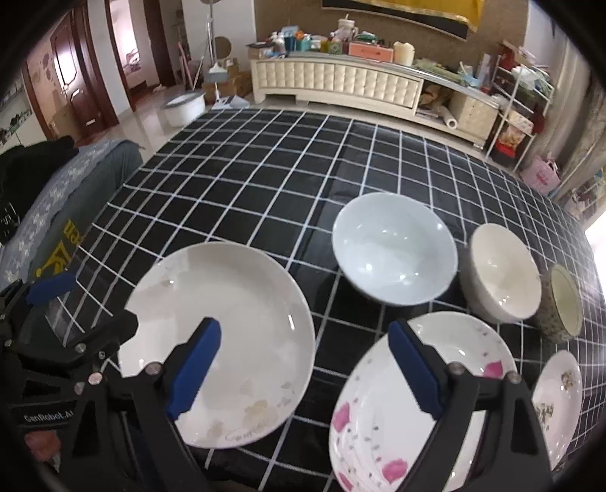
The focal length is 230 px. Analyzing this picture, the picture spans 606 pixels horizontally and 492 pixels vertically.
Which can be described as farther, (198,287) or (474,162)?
(474,162)

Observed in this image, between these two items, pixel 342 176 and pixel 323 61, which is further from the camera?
pixel 323 61

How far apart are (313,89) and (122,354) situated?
164.9 cm

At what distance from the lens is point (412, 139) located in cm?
37.2

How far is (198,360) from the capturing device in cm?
8.1

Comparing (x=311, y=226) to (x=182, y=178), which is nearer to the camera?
(x=311, y=226)

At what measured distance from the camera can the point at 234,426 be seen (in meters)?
0.135

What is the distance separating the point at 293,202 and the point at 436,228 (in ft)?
0.543

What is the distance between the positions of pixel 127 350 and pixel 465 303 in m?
0.338

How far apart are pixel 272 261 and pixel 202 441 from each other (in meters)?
0.159

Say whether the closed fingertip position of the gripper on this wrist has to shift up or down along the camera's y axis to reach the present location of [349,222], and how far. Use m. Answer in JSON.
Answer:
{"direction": "up", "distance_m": 0.066}

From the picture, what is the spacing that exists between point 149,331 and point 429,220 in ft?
0.926

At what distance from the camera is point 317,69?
110.7cm

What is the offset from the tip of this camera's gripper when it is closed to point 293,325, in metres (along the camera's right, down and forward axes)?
(-0.009, 0.016, 0.041)

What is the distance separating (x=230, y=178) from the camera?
302mm

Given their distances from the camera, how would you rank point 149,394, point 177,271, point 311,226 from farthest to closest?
point 311,226
point 177,271
point 149,394

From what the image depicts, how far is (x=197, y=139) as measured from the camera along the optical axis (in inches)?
14.74

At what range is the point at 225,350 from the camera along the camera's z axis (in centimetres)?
17.6

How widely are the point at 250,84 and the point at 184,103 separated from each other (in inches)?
26.37

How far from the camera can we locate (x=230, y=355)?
17.4 cm

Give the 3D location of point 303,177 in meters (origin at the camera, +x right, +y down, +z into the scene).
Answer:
(-0.001, -0.107, 0.300)

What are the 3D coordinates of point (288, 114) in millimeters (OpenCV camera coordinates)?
(-33, -296, 415)

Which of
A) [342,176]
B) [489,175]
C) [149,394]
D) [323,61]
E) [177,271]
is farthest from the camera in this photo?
[323,61]

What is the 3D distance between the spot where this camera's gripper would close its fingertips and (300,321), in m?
0.041

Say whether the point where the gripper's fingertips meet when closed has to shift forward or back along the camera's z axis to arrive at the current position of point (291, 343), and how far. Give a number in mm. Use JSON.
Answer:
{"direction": "forward", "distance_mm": 38}

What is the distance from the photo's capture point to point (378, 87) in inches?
44.03

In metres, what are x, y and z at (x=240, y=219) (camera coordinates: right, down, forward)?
(-0.075, -0.044, 0.262)
